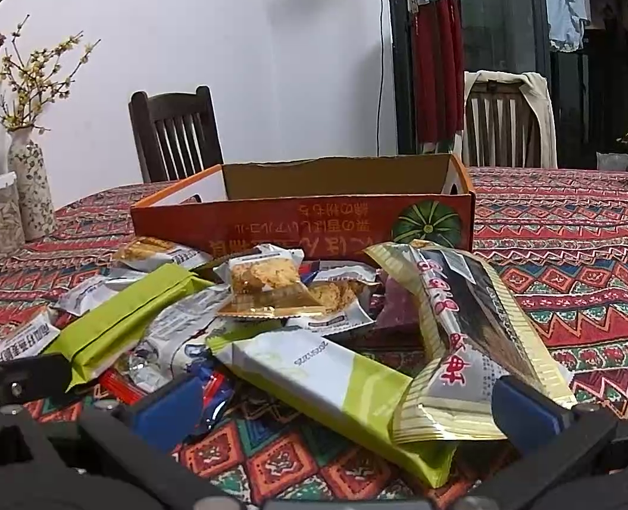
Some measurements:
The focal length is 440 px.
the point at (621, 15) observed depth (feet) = 8
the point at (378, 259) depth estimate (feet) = 1
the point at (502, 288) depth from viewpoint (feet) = 1
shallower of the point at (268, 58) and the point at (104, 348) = point at (104, 348)
